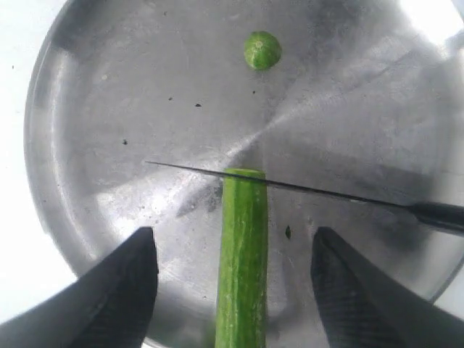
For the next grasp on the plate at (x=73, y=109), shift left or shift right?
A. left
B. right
A
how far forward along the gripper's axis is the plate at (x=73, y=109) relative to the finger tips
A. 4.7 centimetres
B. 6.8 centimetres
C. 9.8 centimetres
C
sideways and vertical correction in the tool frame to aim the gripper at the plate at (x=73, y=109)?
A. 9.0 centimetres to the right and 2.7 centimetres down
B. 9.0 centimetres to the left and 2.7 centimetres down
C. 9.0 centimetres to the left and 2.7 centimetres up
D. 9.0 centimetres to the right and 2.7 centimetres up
C
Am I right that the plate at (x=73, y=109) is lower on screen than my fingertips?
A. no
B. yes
A
